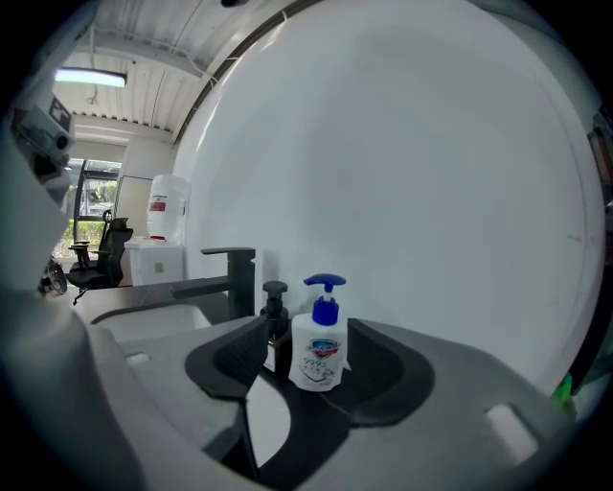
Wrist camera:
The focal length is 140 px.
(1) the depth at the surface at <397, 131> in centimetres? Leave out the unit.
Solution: 15.0
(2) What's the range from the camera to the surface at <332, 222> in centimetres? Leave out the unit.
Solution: 21.9
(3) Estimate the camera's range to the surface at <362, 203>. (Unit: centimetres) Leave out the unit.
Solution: 19.0
